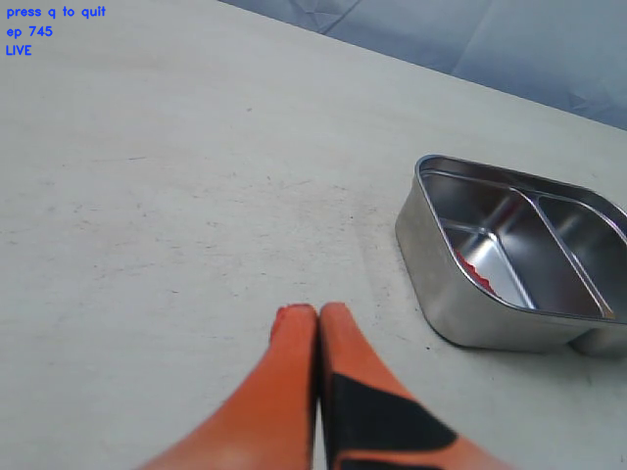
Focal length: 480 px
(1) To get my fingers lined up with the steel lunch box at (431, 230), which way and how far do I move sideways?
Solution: 8 cm right
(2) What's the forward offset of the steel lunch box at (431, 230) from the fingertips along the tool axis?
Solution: About 19 cm
